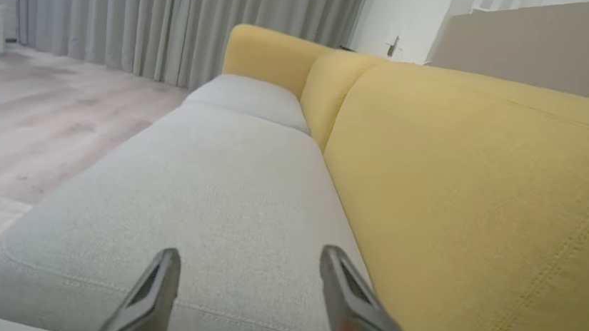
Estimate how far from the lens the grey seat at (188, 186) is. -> ~607mm.
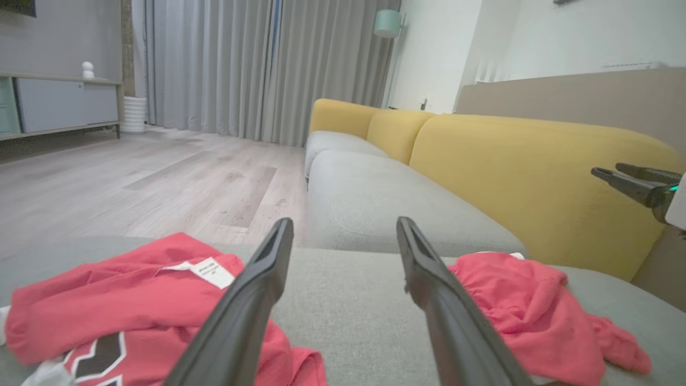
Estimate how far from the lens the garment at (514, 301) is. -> ~282mm.
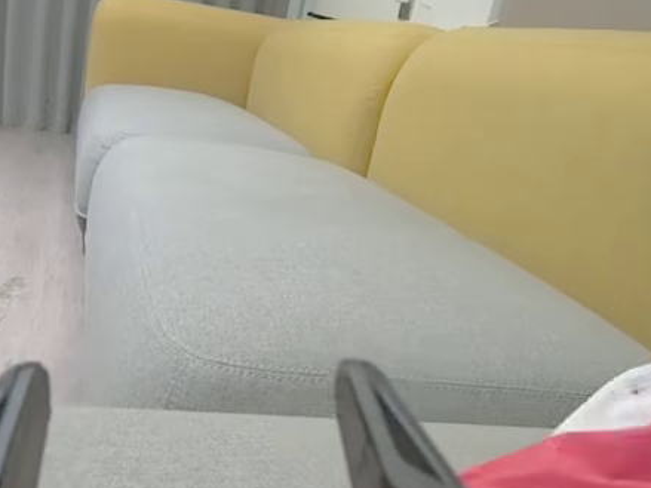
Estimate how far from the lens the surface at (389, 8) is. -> ~2489mm.
